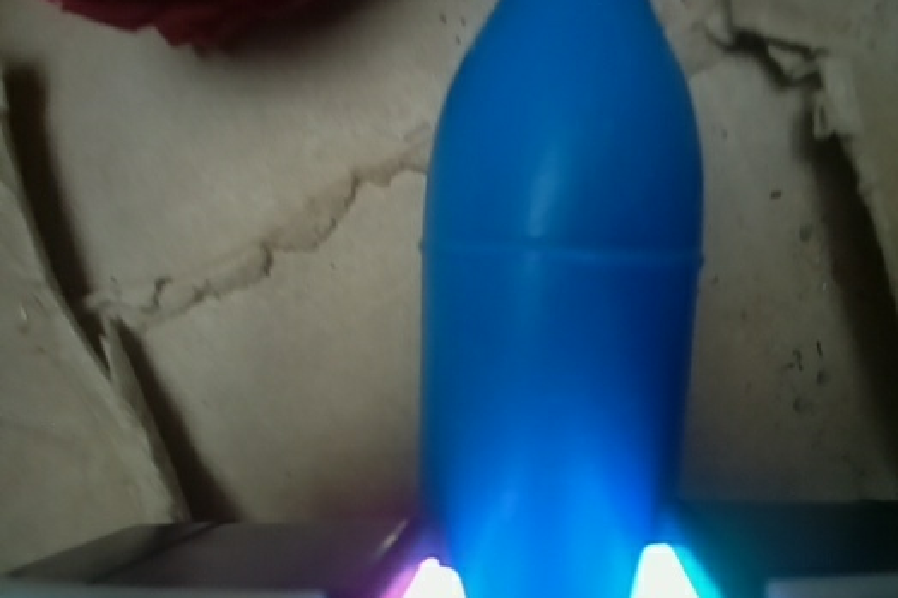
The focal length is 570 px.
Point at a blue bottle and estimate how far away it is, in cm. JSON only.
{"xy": [561, 228], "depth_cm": 6.1}
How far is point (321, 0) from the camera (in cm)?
8.1
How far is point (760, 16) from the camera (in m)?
0.075
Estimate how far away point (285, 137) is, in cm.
8.4
